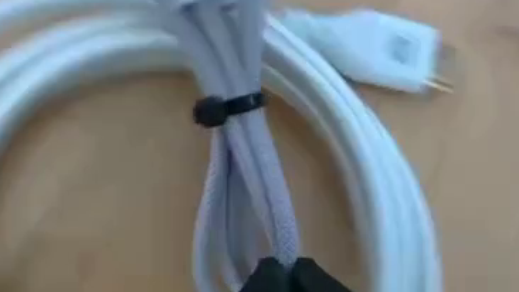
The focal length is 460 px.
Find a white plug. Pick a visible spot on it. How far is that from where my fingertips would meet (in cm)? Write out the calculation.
Where the fingertips would meet: pixel (284, 274), depth ≈ 11.0 cm
White plug: pixel (382, 48), depth ≈ 12.4 cm
Forward = object depth - fingertip depth = 12.4 - 11.0 = 1.4 cm
Right of the fingertips ≈ 2.8 cm
Down from the fingertips ≈ -5.9 cm
Straight-line distance = sqrt(forward^2 + right^2 + down^2) = sqrt(1.4^2 + 2.8^2 + (-5.9)^2) = 6.7 cm
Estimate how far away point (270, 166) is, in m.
0.110
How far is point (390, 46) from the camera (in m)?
0.125
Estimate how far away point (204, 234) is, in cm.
12.0
